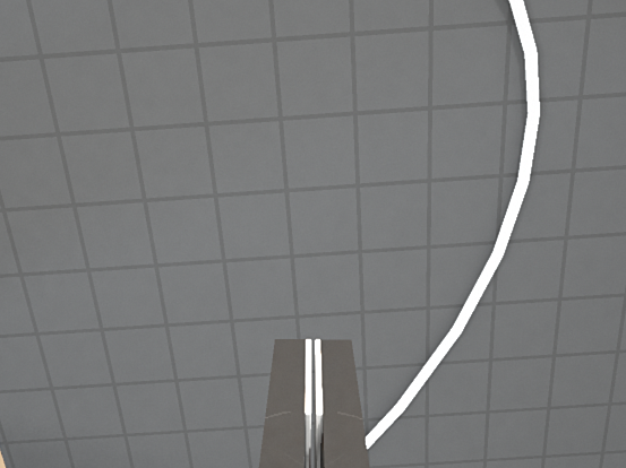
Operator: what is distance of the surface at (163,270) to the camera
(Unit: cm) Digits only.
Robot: 31.5
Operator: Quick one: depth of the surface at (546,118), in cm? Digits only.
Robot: 29.0
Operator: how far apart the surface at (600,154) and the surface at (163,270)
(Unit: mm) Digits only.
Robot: 256
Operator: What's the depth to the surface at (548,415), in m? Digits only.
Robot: 0.358
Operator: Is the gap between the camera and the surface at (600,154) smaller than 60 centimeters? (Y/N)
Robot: Y
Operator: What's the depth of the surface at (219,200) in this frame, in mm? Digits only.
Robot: 301
